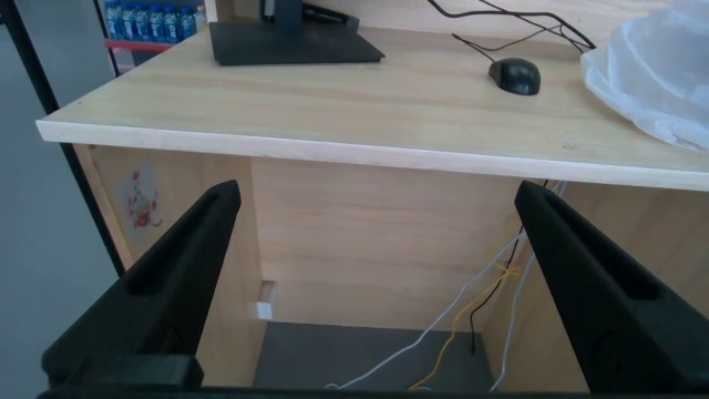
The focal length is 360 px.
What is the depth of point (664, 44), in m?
0.377
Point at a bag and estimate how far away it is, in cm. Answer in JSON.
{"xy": [646, 73], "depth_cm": 37.2}
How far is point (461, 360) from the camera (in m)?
1.144
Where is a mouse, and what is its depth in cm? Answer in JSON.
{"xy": [515, 75], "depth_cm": 44.3}
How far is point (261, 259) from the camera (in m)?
1.035
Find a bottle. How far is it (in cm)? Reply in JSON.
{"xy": [158, 21], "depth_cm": 157.1}
